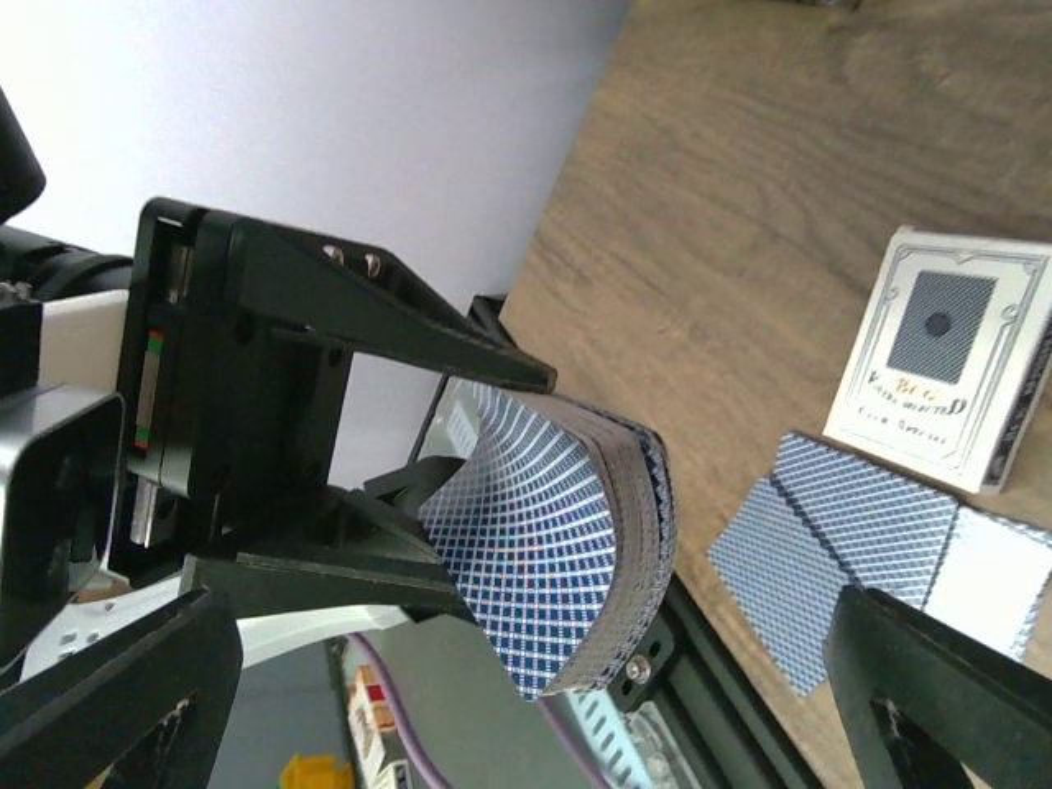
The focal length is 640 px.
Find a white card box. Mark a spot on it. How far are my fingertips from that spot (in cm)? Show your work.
Where the fingertips would meet: pixel (533, 625), depth: about 9.5 cm
White card box: pixel (947, 365), depth: about 23.8 cm
Ahead = object depth - fingertip depth = 23.8 - 9.5 = 14.3 cm
Right of the fingertips: about 15.8 cm
Down from the fingertips: about -4.5 cm
Straight-line distance = sqrt(ahead^2 + right^2 + down^2) = sqrt(14.3^2 + 15.8^2 + (-4.5)^2) = 21.8 cm
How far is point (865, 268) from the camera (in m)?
0.293
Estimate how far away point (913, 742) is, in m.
0.079
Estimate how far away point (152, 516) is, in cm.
16.2
